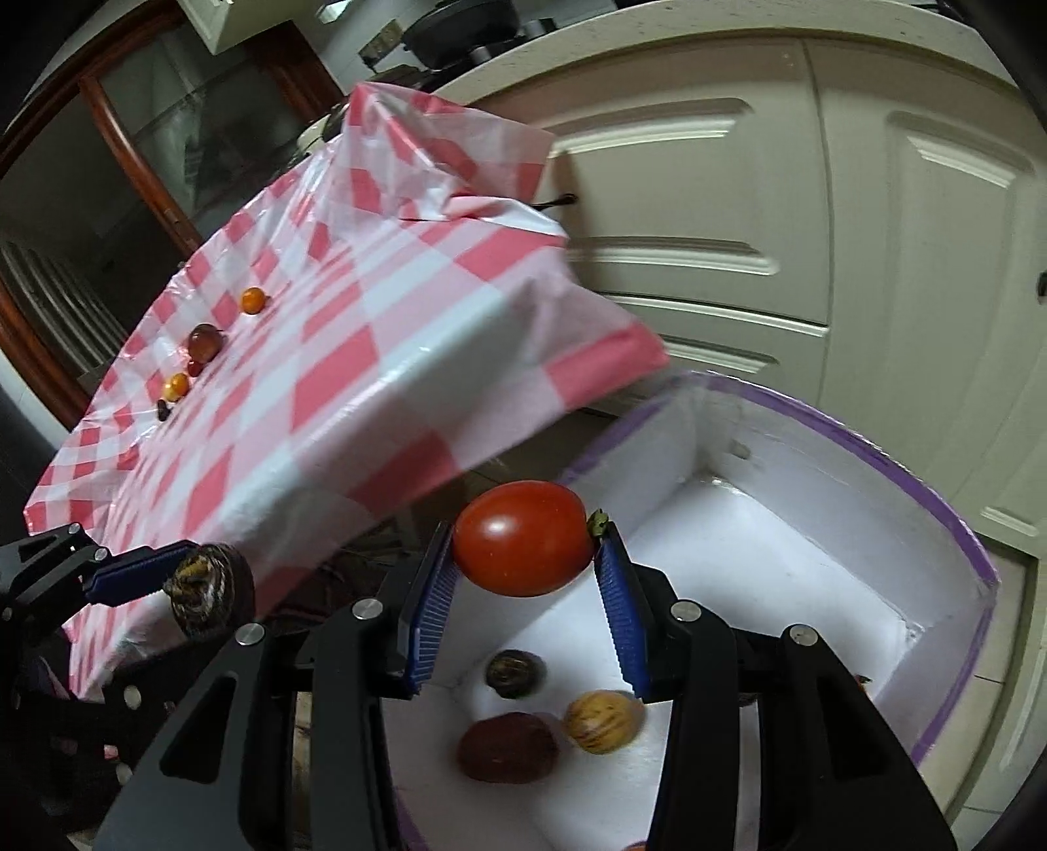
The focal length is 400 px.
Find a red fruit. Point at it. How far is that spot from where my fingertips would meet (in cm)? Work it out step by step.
Where the fingertips would meet: pixel (528, 545), depth ≈ 12.9 cm
Red fruit: pixel (521, 539), depth ≈ 10.1 cm
Forward = object depth − fingertip depth = 10.1 − 12.9 = -2.8 cm
Right of the fingertips ≈ -0.2 cm
Down from the fingertips ≈ -1.0 cm
Straight-line distance = √(forward² + right² + down²) = √((-2.8)² + (-0.2)² + (-1.0)²) = 3.0 cm
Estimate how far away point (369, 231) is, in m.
0.420
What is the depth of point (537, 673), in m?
0.272
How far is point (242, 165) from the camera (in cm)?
106.8
